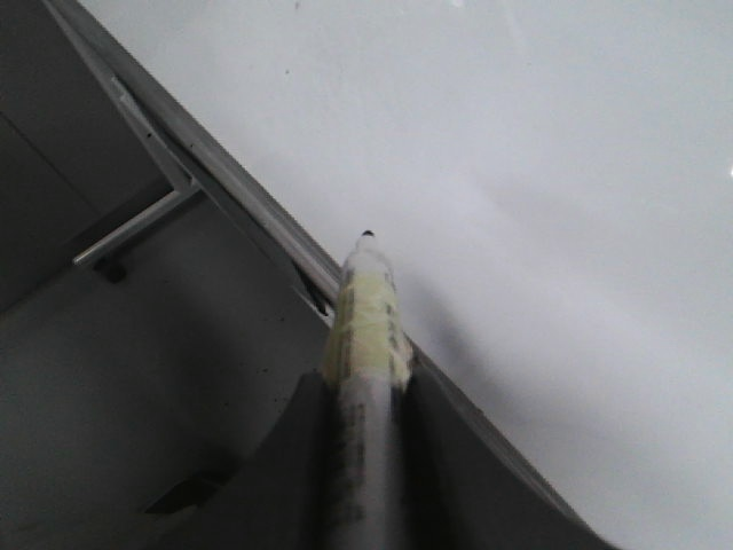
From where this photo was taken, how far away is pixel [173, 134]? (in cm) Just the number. 39.1
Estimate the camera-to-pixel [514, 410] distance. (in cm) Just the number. 25.8
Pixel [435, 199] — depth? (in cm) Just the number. 26.3
